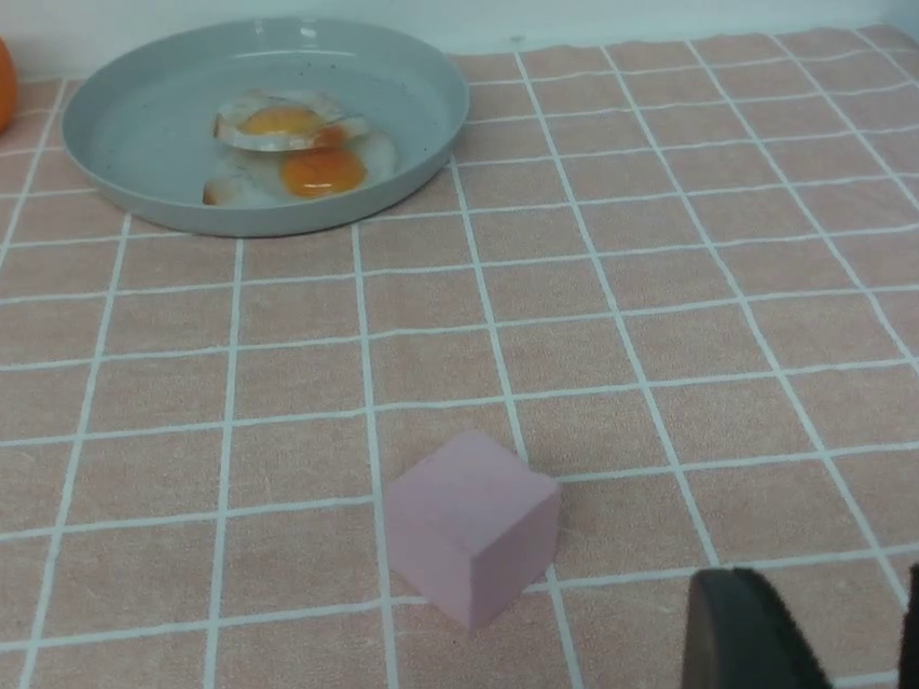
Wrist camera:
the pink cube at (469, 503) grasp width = 4.9 cm
